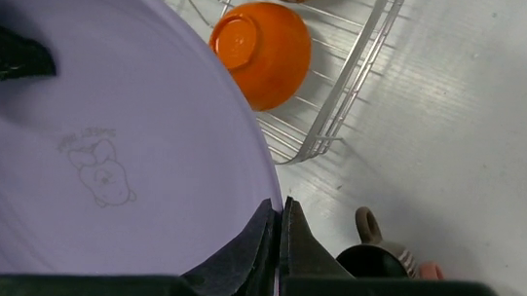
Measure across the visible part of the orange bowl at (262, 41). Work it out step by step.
Real size ~ 10.1 cm
Edges: (238, 6), (295, 91)
Size in the image = sqrt((295 - 238)**2 + (91 - 6)**2) = 102 px
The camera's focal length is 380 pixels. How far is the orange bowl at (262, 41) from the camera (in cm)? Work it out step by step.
Distance from the camera = focal length * real size / size in the image = 380 * 10.1 / 102 = 37.6 cm
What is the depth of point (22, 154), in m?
0.189
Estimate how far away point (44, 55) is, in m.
0.156
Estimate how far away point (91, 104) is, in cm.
16.5
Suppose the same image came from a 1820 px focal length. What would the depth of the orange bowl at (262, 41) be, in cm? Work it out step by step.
Distance from the camera = focal length * real size / size in the image = 1820 * 10.1 / 102 = 180.2 cm
